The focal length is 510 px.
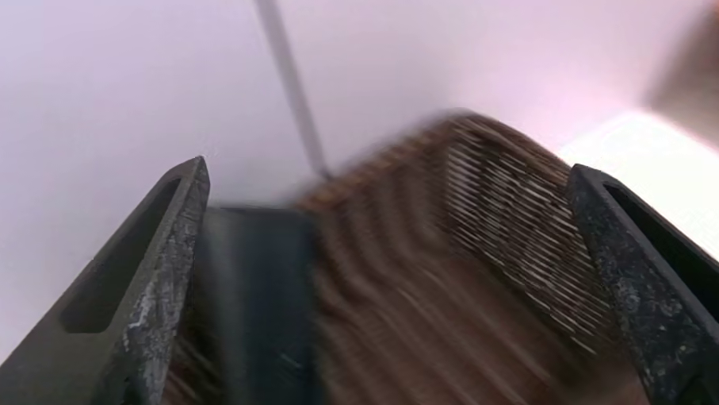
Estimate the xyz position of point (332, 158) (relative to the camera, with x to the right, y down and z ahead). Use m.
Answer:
(-0.017, -0.027, 0.308)

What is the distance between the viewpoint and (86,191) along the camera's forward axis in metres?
0.24

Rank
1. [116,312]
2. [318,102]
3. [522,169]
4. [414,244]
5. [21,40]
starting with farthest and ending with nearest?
[414,244] → [522,169] → [318,102] → [21,40] → [116,312]

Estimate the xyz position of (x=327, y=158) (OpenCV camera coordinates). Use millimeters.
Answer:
(-19, -26, 306)

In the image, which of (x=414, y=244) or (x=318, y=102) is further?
(x=414, y=244)

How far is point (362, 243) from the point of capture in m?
0.34

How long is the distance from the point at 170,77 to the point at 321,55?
0.07 meters

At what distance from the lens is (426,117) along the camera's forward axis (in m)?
0.33

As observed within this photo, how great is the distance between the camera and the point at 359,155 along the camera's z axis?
1.039 ft

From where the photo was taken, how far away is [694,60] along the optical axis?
1.452 feet

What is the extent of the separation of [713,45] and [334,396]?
425 mm

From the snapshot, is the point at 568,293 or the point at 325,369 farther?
the point at 325,369

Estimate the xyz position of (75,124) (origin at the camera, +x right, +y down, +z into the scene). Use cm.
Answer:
(-12.3, -3.4, 21.7)

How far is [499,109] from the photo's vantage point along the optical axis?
355 mm

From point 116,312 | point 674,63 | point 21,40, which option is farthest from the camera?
point 674,63

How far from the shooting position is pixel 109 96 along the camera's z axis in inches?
8.53

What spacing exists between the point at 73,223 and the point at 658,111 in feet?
1.49

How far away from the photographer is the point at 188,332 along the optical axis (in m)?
0.31

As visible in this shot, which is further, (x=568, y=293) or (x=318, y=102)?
(x=568, y=293)

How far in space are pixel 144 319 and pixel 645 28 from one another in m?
0.41

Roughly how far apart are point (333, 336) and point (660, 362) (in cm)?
27.1

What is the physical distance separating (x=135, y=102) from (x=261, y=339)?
12.5cm

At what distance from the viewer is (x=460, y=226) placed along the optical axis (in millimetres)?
368
